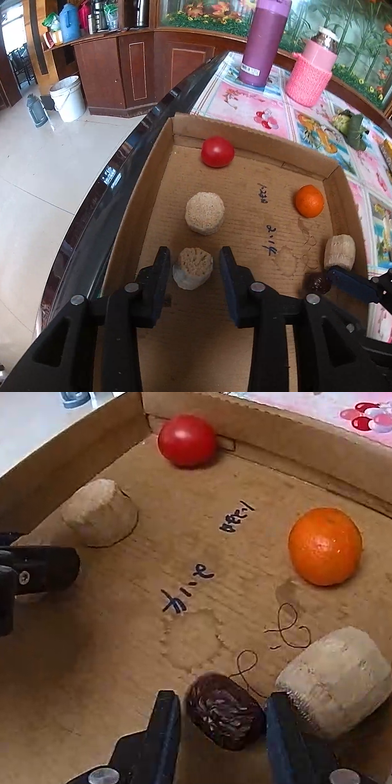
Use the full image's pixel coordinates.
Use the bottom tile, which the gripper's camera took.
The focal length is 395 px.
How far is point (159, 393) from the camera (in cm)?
21.8
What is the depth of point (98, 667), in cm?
15.0
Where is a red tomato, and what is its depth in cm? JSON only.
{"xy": [188, 441], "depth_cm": 20.1}
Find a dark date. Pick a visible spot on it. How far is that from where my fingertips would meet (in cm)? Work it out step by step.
Where the fingertips would meet: pixel (222, 708), depth ~ 12.9 cm
Dark date: pixel (226, 720), depth ~ 12.3 cm
Ahead = object depth - fingertip depth = 12.3 - 12.9 = -0.6 cm
Right of the fingertips ~ 0.1 cm
Down from the fingertips ~ 0.2 cm
Straight-line distance = sqrt(ahead**2 + right**2 + down**2) = sqrt((-0.6)**2 + 0.1**2 + 0.2**2) = 0.6 cm
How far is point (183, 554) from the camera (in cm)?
17.9
